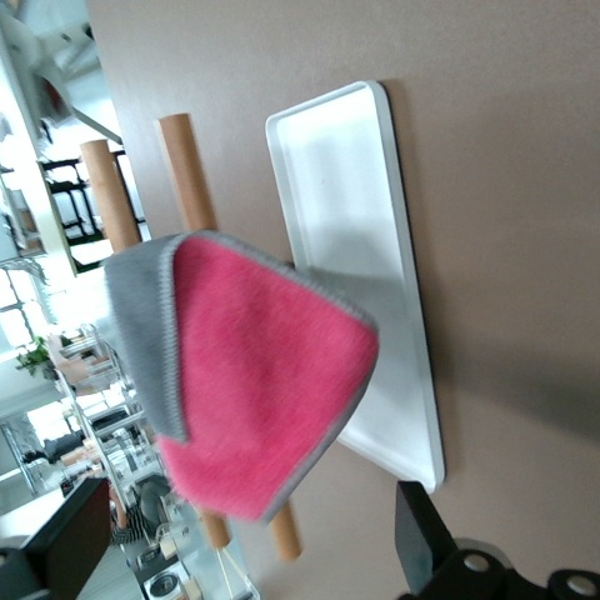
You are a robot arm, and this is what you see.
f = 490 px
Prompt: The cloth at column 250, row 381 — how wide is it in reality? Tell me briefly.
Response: Edge to edge, the cloth at column 250, row 381 spans 0.125 meters.

